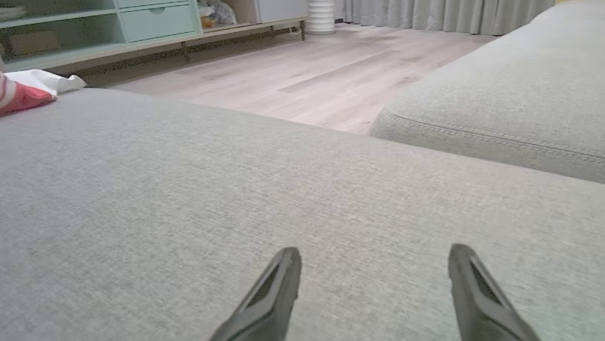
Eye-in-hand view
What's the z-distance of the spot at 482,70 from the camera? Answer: 0.512m.
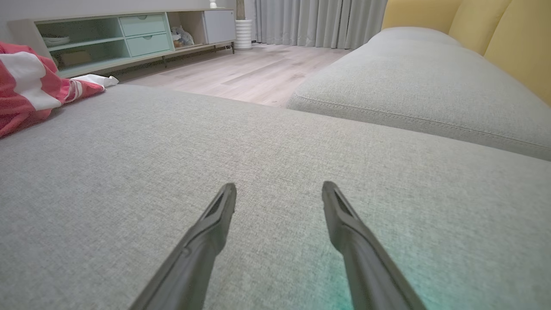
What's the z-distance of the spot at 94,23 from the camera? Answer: 1.639m.
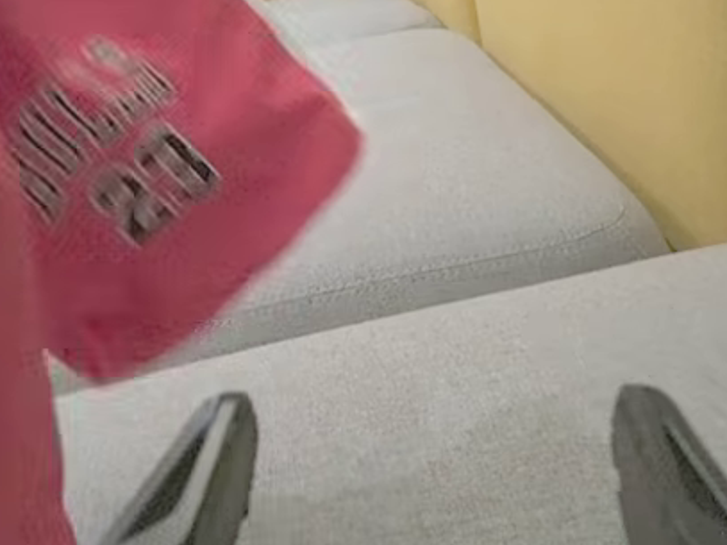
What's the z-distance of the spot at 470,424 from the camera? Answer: 0.330m.
